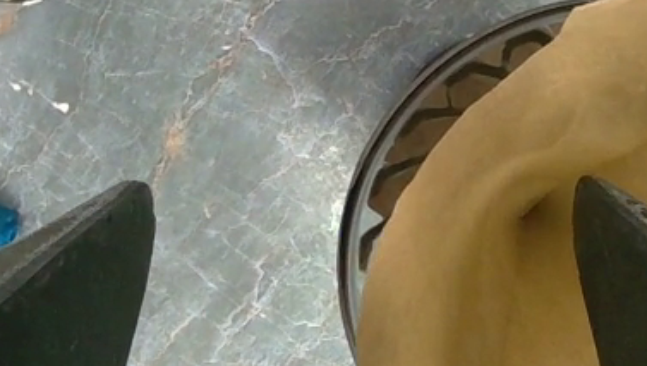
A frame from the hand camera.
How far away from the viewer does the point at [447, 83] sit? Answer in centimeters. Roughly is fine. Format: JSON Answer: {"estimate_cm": 15}
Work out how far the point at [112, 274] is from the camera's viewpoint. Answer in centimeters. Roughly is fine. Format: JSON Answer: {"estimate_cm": 13}
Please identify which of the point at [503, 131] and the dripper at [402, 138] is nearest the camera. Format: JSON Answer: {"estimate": "point at [503, 131]"}
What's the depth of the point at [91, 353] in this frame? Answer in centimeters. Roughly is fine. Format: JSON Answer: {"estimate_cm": 12}
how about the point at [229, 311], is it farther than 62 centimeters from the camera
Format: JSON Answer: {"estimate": false}
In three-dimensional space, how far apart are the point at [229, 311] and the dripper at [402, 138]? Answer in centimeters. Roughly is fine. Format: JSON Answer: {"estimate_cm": 24}
